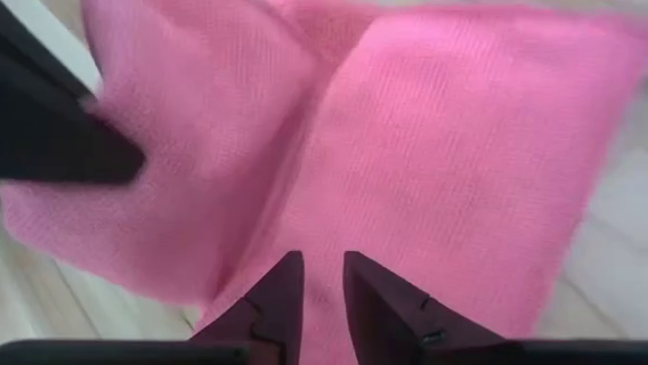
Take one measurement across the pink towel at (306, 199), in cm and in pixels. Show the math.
Physical size ~ 17.4 cm
Opposite edges: (9, 185), (580, 212)
Size in the image = sqrt((580 - 9)**2 + (212 - 185)**2) = 572 px
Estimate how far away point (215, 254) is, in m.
0.144
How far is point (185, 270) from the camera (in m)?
0.138
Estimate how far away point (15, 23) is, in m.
0.091
